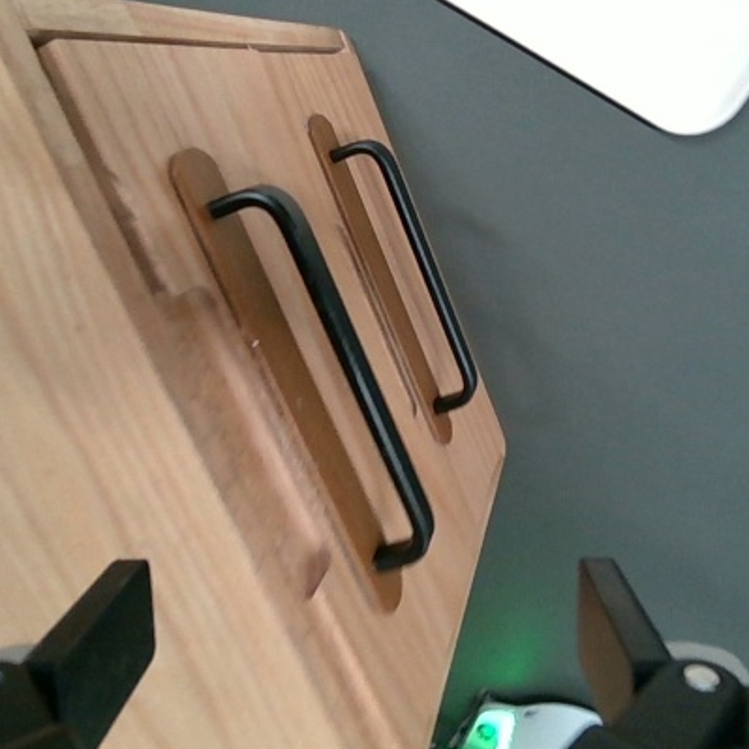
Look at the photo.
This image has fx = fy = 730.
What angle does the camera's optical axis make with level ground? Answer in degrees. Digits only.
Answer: 60
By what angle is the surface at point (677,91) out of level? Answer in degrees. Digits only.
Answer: 2
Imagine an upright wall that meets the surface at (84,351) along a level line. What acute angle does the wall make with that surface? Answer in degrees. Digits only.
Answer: 90
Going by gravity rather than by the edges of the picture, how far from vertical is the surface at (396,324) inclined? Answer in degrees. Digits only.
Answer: 1
